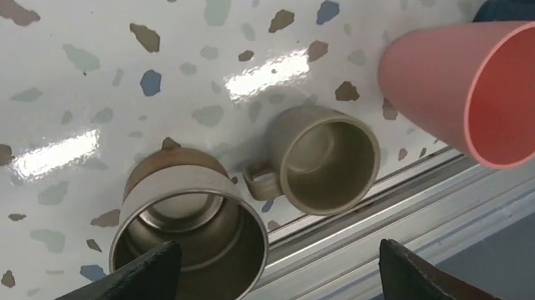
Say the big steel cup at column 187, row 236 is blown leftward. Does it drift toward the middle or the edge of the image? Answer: The edge
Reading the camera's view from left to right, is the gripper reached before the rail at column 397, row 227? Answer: Yes
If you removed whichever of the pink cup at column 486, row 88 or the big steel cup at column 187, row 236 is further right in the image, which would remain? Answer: The big steel cup
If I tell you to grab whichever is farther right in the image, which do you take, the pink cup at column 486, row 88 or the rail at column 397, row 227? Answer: The pink cup
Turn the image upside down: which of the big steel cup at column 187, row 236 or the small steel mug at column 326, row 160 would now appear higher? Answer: The big steel cup
